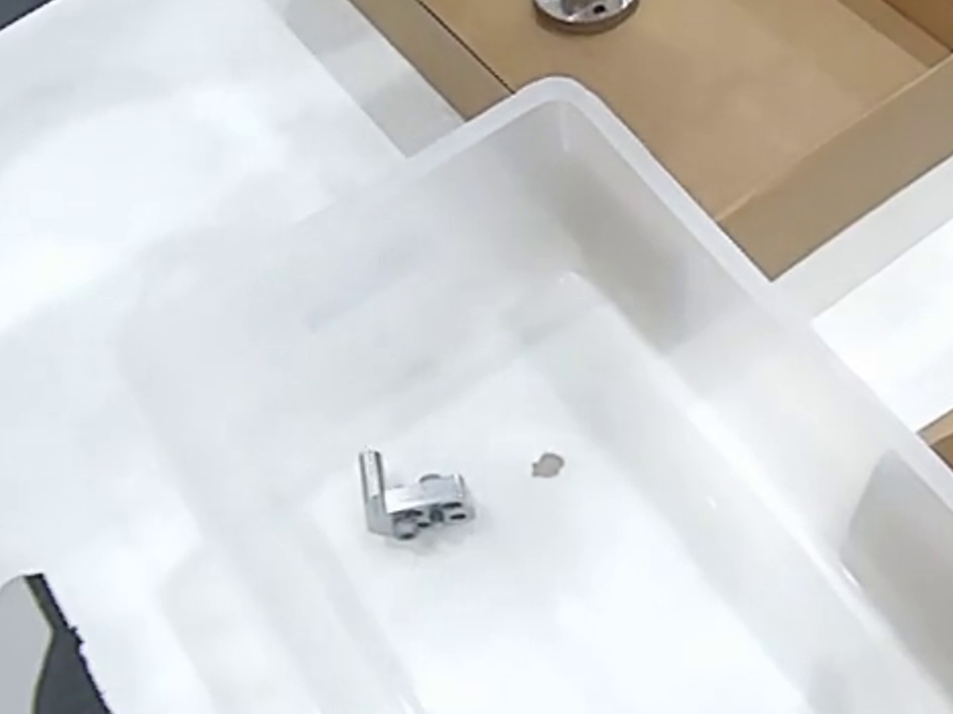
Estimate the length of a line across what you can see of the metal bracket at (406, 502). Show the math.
True size ≈ 4.1 cm
Opposite edges: (362, 488), (462, 520)
Apparent size = √((462 - 362)² + (520 - 488)²) = 105 px
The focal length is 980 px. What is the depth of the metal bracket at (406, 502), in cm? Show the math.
Distance from the camera = focal length · true size / apparent size = 980 · 4.1 / 105 = 38.3 cm
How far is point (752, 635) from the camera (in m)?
0.37
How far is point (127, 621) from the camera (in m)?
0.39
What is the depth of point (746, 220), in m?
0.37
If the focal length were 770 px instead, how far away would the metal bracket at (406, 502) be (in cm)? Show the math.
Distance from the camera = focal length · true size / apparent size = 770 · 4.1 / 105 = 30.1 cm
